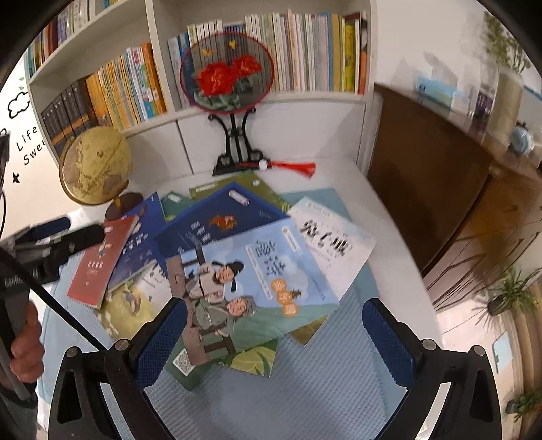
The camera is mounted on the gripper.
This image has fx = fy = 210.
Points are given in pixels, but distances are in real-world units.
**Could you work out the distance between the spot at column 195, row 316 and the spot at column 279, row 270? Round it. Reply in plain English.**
Measured in 3D, the distance from the spot at column 195, row 316 to the spot at column 279, row 270 is 5 in.

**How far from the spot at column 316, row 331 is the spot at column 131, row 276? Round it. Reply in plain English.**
Straight-line distance, the spot at column 131, row 276 to the spot at column 316, row 331: 12 in.

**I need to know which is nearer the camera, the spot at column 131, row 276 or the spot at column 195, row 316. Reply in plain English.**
Of the spot at column 131, row 276 and the spot at column 195, row 316, the one in front from the camera's view is the spot at column 195, row 316.

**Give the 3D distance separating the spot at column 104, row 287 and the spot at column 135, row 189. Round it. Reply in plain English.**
A string stretched from the spot at column 104, row 287 to the spot at column 135, row 189 would measure 14 in.

